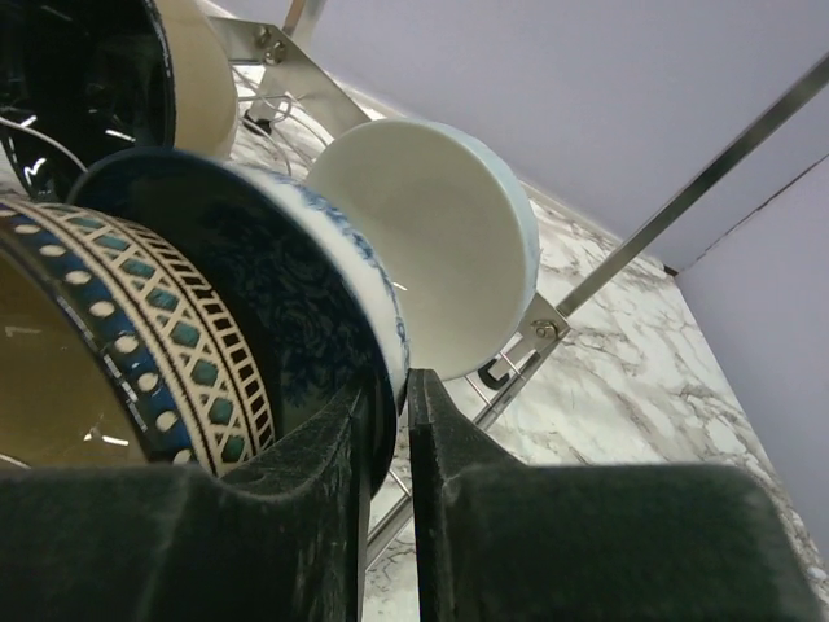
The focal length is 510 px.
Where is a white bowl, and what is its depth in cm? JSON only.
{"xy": [442, 207], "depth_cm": 21.2}
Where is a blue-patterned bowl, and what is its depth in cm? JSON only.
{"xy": [131, 366], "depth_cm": 8.5}
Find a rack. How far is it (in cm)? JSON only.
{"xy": [251, 42], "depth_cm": 33.7}
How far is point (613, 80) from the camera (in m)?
0.55
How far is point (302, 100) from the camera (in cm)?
35.0
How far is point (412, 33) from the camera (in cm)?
51.3
